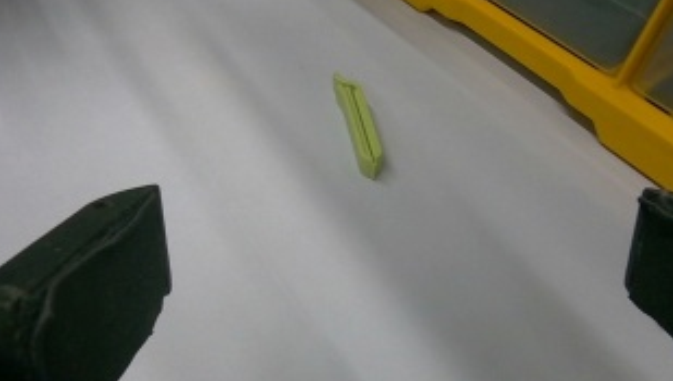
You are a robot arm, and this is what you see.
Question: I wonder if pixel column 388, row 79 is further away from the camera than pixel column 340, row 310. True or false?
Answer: True.

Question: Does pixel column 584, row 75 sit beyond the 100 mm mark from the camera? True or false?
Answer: True.

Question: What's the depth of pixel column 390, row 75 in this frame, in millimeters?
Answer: 266 mm.

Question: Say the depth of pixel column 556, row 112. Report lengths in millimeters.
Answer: 248 mm.

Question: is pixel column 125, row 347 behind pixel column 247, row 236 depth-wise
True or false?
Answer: False.

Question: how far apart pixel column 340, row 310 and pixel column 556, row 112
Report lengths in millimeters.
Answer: 161 mm.

